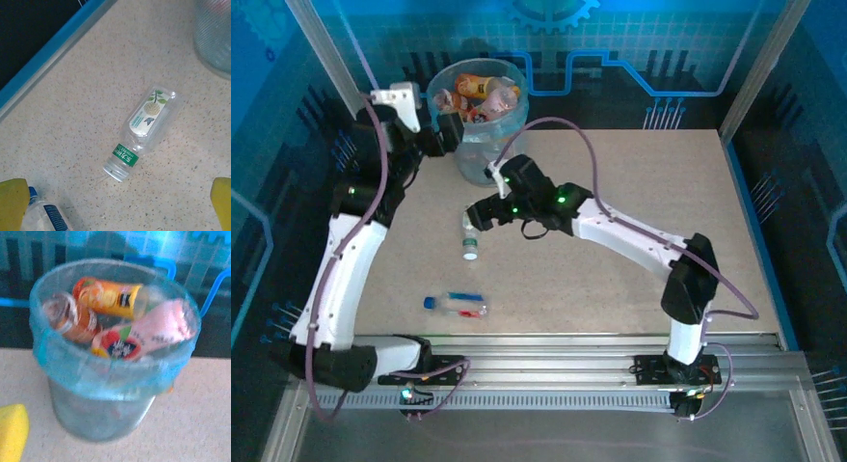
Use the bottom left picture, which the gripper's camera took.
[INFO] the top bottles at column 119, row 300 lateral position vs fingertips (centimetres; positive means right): -2.7
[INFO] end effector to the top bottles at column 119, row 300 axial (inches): 12.0
